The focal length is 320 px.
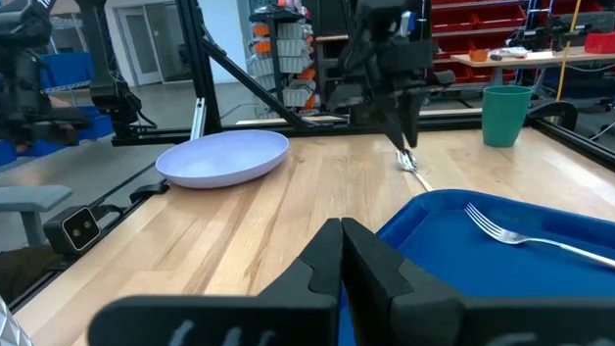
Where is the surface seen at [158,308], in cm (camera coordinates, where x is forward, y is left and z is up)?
(3.4, 1.6, -1.5)

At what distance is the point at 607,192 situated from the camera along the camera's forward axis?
1.304 feet

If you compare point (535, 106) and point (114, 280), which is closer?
point (114, 280)

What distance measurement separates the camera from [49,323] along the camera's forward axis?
0.278m

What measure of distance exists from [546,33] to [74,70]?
3615 mm

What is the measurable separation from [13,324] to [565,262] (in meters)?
0.435

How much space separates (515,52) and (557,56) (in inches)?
9.23

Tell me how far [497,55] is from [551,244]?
7.120ft

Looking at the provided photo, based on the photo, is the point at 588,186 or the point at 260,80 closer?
the point at 588,186

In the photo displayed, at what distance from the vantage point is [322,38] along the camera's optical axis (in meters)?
3.465

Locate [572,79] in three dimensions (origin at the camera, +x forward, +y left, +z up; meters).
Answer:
(2.476, -2.095, 0.735)

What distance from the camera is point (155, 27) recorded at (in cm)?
447.8

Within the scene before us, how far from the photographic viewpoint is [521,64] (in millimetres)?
1947

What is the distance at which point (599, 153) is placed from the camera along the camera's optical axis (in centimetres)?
46.9

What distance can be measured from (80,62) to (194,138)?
2835 millimetres

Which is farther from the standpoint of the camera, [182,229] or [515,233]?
[182,229]

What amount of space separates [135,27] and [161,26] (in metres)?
0.346

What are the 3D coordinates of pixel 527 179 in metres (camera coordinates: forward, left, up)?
(0.443, -0.312, -0.010)

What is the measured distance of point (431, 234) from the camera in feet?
1.142

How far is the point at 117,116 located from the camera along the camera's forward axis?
733mm

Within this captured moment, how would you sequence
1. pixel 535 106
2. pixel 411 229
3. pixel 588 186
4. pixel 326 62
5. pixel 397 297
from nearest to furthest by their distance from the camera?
1. pixel 397 297
2. pixel 411 229
3. pixel 588 186
4. pixel 535 106
5. pixel 326 62

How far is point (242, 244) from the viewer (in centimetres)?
36.2

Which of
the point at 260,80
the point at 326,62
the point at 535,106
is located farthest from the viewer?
the point at 326,62
